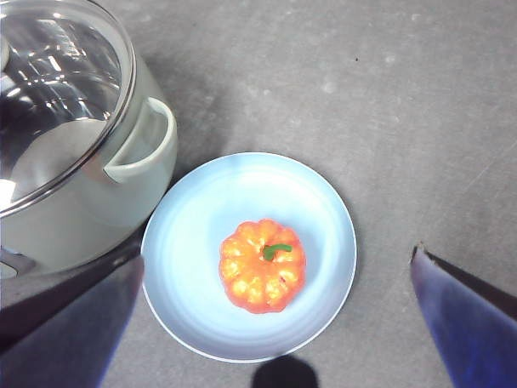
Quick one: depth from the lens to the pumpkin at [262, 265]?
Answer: The photo places the pumpkin at [262, 265] at a depth of 31.5 cm.
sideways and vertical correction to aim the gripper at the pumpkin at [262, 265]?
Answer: The sideways and vertical offset from the gripper's axis to the pumpkin at [262, 265] is 1.3 cm left and 10.5 cm down.
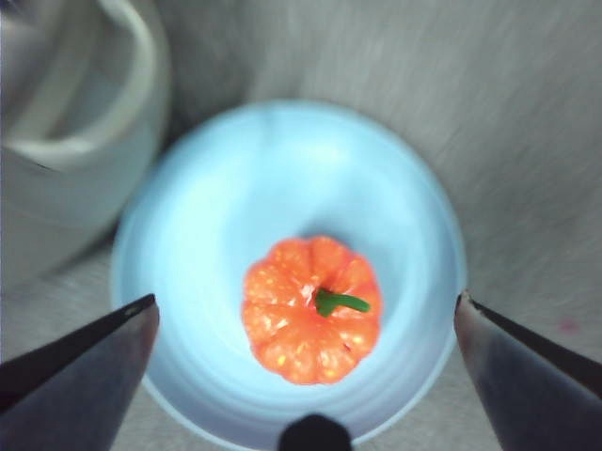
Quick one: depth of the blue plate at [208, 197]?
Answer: The photo places the blue plate at [208, 197] at a depth of 27.5 cm.
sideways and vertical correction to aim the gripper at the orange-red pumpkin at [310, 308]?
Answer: The sideways and vertical offset from the gripper's axis to the orange-red pumpkin at [310, 308] is 0.1 cm right and 4.2 cm down.
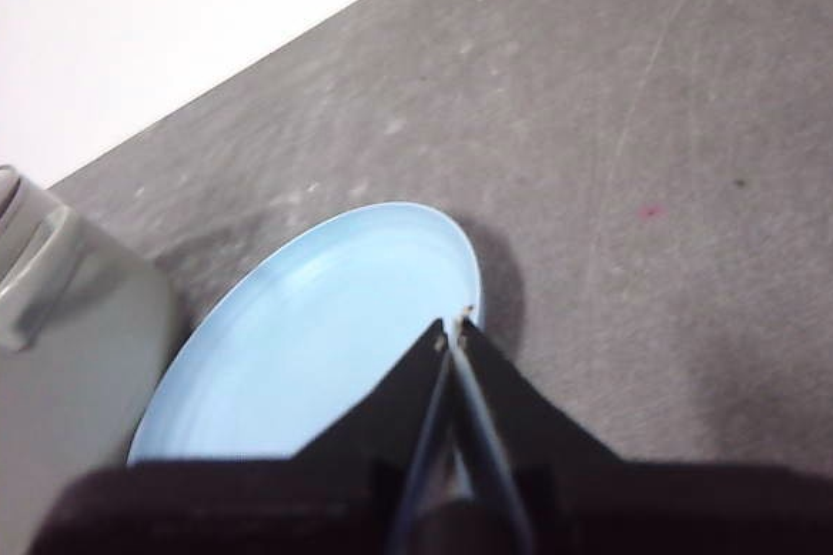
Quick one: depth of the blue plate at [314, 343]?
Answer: The photo places the blue plate at [314, 343] at a depth of 34.0 cm.
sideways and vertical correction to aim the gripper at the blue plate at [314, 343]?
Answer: The sideways and vertical offset from the gripper's axis to the blue plate at [314, 343] is 7.2 cm left and 11.6 cm down.
